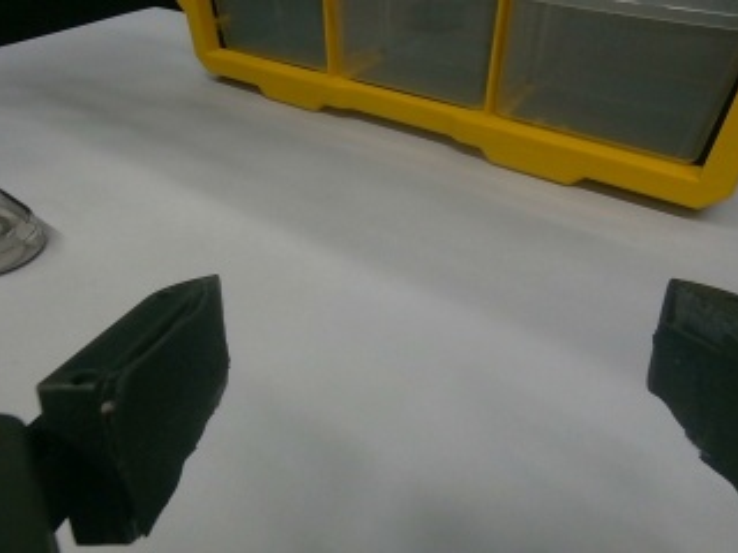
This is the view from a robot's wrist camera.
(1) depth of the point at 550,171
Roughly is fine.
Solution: 29 centimeters
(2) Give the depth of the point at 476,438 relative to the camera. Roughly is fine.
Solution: 17 centimeters
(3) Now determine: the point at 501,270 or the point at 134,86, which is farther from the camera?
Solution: the point at 134,86
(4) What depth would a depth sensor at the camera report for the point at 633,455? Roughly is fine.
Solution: 16 centimeters
